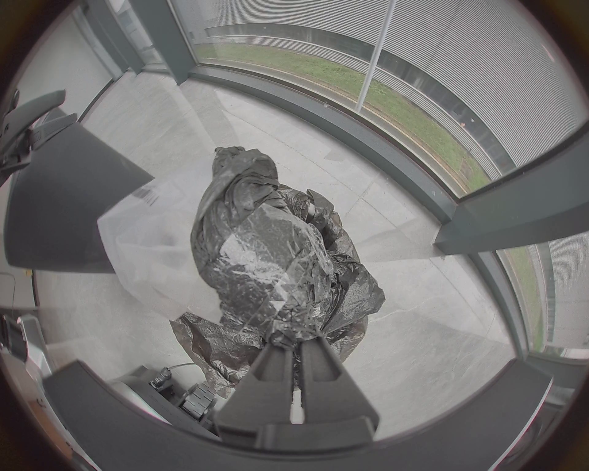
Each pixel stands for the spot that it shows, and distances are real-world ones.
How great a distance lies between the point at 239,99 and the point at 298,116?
0.884 feet

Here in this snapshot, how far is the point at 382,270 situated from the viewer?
0.38 metres

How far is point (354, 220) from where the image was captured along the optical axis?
39.5 cm

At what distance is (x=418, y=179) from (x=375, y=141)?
0.16 meters

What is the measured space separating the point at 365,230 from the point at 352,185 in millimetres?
128

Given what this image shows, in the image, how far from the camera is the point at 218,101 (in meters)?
0.49

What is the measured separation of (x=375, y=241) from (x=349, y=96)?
0.42 meters

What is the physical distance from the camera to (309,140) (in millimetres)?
440

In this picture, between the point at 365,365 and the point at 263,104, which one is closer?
the point at 365,365

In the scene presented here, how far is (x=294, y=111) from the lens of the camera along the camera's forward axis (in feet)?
1.47

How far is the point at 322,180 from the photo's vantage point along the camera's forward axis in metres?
0.41

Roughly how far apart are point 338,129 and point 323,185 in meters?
0.18

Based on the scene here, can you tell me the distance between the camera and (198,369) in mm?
339

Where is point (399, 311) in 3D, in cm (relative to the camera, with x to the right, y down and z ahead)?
(28.4, 20.2, 36.0)

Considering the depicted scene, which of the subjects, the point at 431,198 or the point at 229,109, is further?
the point at 229,109

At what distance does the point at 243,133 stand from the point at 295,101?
0.20m

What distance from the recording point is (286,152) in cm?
43.4

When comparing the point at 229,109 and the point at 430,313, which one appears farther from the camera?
the point at 229,109

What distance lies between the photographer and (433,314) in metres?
0.34

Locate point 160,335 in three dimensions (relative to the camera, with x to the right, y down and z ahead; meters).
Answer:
(-0.424, 0.312, 0.358)

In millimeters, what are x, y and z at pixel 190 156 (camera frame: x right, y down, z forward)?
(-357, -275, 448)
